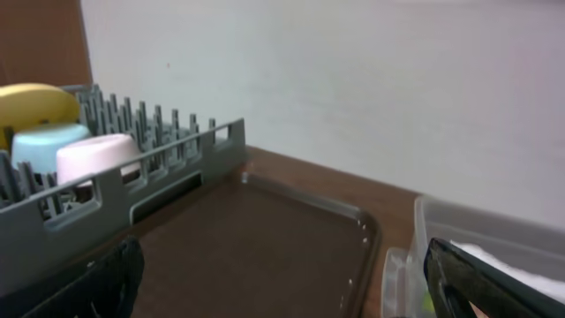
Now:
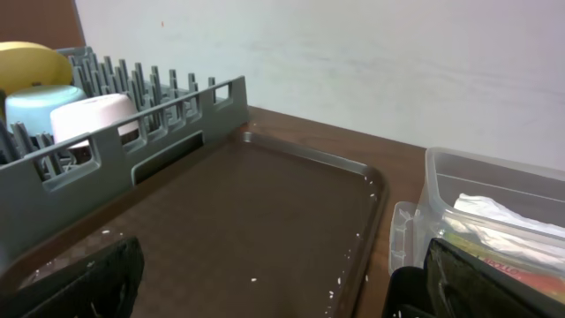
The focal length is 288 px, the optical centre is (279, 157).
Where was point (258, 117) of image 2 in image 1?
[255, 157]
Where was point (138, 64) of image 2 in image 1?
[142, 103]
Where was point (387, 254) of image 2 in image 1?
[379, 303]
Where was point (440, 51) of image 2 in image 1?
[428, 103]
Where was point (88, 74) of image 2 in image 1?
[94, 112]
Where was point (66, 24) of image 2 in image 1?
[76, 62]
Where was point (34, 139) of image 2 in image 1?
[38, 176]
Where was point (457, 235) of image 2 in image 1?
hidden
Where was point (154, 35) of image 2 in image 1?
[160, 76]
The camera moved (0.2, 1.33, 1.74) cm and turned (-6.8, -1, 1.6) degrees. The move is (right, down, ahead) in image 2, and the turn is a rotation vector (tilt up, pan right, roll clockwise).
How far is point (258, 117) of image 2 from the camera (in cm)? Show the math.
In image 1: (255, 157)
Lens distortion: small
Without the rotation = (255, 157) rotated by (6.8, 1, -1.6) degrees = (259, 123)
Disparity in y = 123 − 117 = 6 px, too small to triangulate
Estimated depth ≈ 65.3 cm
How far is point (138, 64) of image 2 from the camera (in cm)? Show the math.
In image 1: (142, 103)
Lens distortion: small
Without the rotation = (142, 103) rotated by (6.8, 1, -1.6) degrees = (142, 71)
Disparity in y = 71 − 64 = 7 px, too small to triangulate
Estimated depth ≈ 64.2 cm
